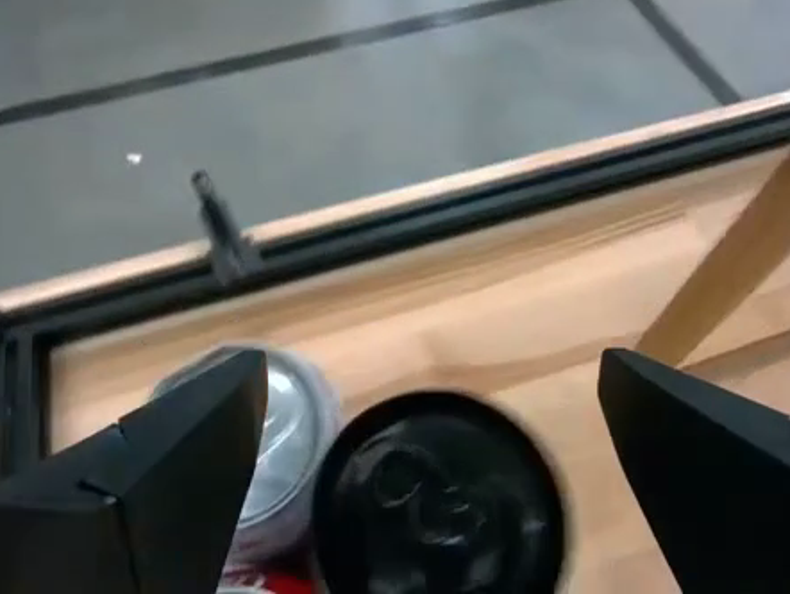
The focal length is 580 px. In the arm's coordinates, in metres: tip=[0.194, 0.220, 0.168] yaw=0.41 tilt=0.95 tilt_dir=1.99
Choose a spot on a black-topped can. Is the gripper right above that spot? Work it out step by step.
Black-topped can: at (433, 498)
Spot straight below the gripper: (430, 443)
Error right in the picture ≈ 0.000 m
Error up in the picture ≈ -0.013 m
Picture right, in the arm's axes = (cos(yaw), sin(yaw)) = (cos(0.41), sin(0.41)) = (0.917, 0.399)
Picture up, in the arm's axes = (-sin(yaw), cos(yaw)) = (-0.399, 0.917)
Move = error right × picture right + error up × picture up = 0.000 × (0.917, 0.399) + (-0.013) × (-0.399, 0.917) = (0.005, -0.012) m
Goal = tip + move = (0.194, 0.220) + (0.005, -0.012) = (0.199, 0.208) m
Length of the move = √(0.005² + (-0.012)²) = 0.013 m
Lined up (within 0.02 m)? 0.013 < 0.02, so yes
